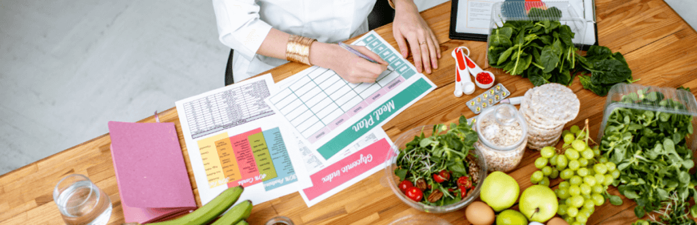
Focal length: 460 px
The distance from the camera to the printed chart paper at x=346, y=101 comes out to 39.7 in.
The glass salad bowl at x=449, y=181 lies at roughly 32.4 in from the camera.
Measured point to point, the glass salad bowl at x=449, y=181 and the pen at x=359, y=54 are 14.5 in apart.
